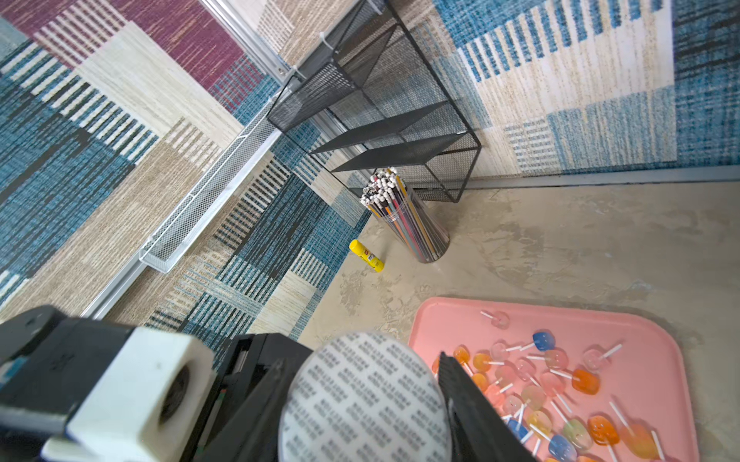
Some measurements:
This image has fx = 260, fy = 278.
Prompt: Please estimate how far the pink tray at [461, 320] lies ahead of the gripper tips along its pointing axis.
Response: approximately 24.9 cm

Prompt: Right or left: which way to slide the gripper toward the pink tray at [461, 320]?
Response: right

